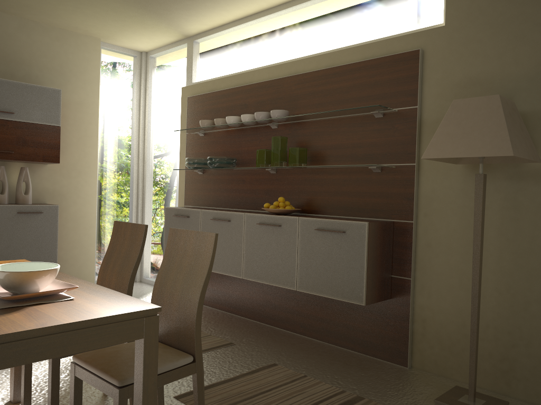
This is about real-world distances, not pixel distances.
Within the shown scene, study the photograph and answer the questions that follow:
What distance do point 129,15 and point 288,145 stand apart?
2243mm

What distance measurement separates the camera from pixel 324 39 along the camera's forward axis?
4074 millimetres

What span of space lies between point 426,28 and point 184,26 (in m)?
2.73

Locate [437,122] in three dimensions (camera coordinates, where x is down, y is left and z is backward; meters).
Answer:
(-0.55, -1.15, -3.22)

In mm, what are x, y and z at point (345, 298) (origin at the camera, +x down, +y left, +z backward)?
(675, -527, -3279)

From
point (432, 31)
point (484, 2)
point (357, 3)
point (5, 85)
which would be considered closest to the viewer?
point (484, 2)

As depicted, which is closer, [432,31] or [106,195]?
[432,31]

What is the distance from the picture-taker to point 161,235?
5827mm

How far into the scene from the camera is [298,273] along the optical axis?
11.8 ft

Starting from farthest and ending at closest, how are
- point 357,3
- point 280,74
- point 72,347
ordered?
point 280,74 > point 357,3 > point 72,347

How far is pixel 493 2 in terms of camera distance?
297 cm

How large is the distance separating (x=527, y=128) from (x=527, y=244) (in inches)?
27.7

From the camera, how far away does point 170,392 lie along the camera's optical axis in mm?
2796

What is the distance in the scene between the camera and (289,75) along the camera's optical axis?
4.13 metres

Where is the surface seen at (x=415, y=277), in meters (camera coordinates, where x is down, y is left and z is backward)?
(0.53, -1.03, -3.33)

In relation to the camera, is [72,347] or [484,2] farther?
[484,2]

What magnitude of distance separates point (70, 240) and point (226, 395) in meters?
3.42

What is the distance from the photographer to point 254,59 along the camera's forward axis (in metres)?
4.68

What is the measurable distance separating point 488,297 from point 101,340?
243cm

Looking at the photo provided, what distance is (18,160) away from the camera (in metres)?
4.68

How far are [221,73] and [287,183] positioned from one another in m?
1.67

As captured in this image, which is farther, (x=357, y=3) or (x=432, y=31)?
(x=357, y=3)

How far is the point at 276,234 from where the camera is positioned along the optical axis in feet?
12.3
